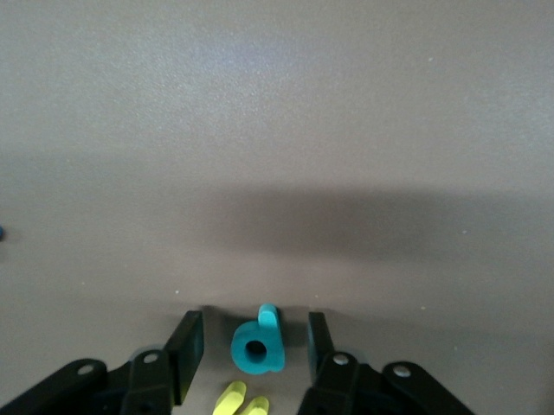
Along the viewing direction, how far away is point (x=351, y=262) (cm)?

Approximately 16 centimeters

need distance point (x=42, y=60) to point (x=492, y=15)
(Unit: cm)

Approximately 19 centimeters

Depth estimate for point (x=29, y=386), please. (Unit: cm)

Approximately 17 centimeters

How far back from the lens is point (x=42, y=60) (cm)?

Approximately 15 centimeters

